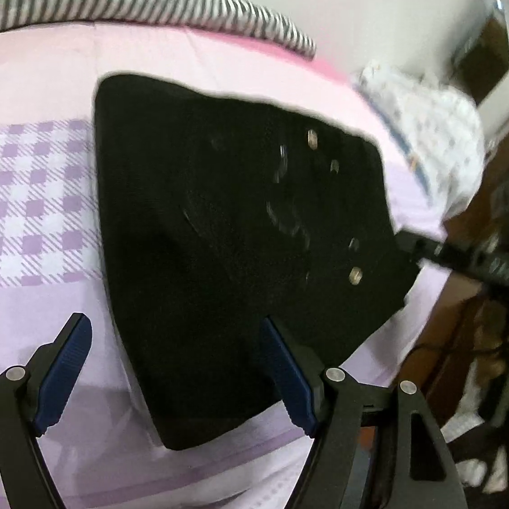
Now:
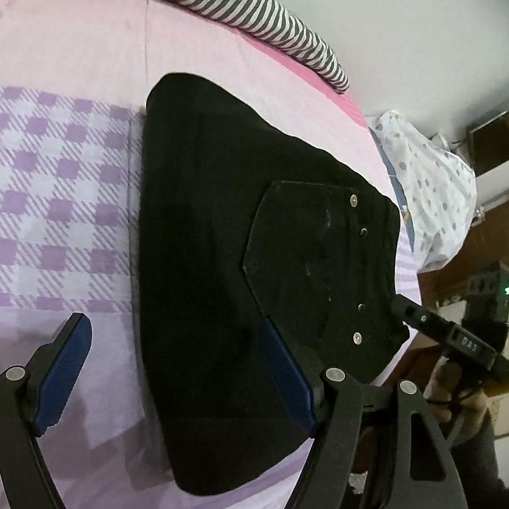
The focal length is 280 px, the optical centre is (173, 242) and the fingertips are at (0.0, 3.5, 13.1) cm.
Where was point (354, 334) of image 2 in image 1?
[349, 273]
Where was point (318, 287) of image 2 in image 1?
[290, 230]
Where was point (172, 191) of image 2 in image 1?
[117, 176]
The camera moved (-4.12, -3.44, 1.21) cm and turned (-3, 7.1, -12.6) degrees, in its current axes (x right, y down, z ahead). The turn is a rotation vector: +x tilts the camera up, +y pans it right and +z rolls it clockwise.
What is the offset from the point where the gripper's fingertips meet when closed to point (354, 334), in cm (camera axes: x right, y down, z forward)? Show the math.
In image 1: (349, 273)
Lens distortion: too large to triangulate
Depth ≈ 17.5 cm
Right of the camera ≈ 14.0 cm
Down from the camera ≈ 7.1 cm
Offset = (right, down, depth) − fingertips = (14.0, 7.1, 17.5) − (0.0, 3.5, 13.1) = (14.0, 3.6, 4.4) cm
Between the fingers? no
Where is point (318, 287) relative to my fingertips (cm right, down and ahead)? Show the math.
In image 1: (290, 230)
Lens distortion: too large to triangulate
Depth ≈ 16.2 cm
Right of the camera ≈ 9.4 cm
Down from the camera ≈ 2.9 cm
Offset = (right, down, depth) − fingertips = (9.4, 2.9, 16.2) − (0.0, 3.5, 13.1) = (9.4, -0.6, 3.1) cm
Between the fingers? no
